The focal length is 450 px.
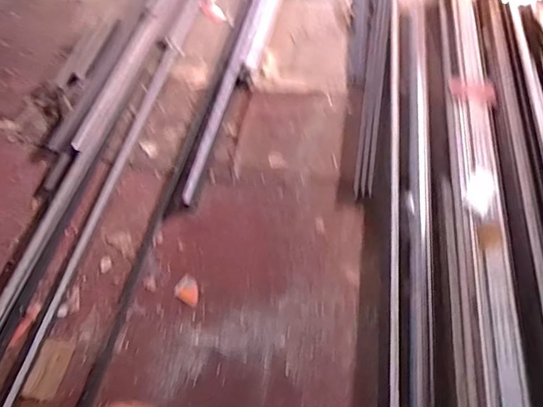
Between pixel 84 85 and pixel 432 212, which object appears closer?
pixel 432 212

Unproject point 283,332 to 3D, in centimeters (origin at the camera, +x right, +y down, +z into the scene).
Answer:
(4.4, 47.3, 167.2)

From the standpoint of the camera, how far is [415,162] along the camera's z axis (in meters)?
2.036

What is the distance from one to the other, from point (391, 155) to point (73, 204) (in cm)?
143.1

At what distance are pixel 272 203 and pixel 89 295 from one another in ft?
2.660

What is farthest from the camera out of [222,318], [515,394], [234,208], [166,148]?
[166,148]

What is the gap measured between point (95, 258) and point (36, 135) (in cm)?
77.6

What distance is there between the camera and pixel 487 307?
1.604 meters

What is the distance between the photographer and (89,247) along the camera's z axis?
1861 mm

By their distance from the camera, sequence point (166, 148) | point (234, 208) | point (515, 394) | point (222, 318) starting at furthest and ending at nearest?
1. point (166, 148)
2. point (234, 208)
3. point (222, 318)
4. point (515, 394)

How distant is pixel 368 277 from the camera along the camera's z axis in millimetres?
1774

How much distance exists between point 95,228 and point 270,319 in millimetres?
833

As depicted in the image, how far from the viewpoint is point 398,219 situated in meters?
1.855

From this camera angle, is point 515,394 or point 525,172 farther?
point 525,172

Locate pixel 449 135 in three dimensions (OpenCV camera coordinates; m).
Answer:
(0.820, -0.315, 2.081)

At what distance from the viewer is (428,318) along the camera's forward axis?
5.326 ft

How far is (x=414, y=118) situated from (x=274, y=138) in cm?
68.8

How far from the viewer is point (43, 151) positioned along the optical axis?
2141mm

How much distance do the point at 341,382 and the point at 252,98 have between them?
140.9 centimetres

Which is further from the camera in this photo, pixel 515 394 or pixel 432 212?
pixel 432 212

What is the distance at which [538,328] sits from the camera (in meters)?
1.548

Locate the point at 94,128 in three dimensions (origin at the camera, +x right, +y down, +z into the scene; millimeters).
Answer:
(-854, -361, 2189)

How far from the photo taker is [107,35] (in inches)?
99.83
